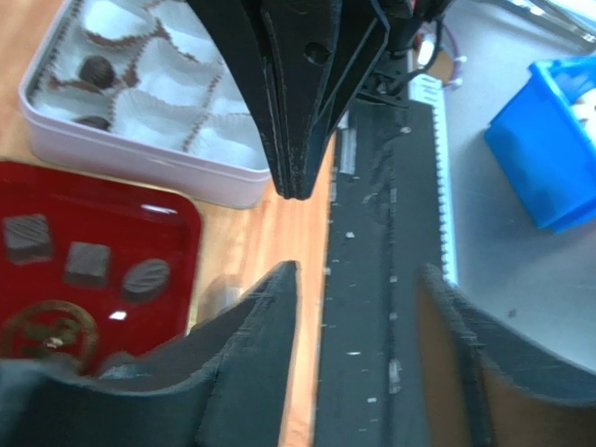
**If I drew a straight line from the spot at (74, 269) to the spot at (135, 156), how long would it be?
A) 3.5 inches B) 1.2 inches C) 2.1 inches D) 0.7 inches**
A

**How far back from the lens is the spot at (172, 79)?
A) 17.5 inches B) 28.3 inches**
A

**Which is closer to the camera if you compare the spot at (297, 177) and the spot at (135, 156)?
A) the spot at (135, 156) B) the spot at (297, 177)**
B

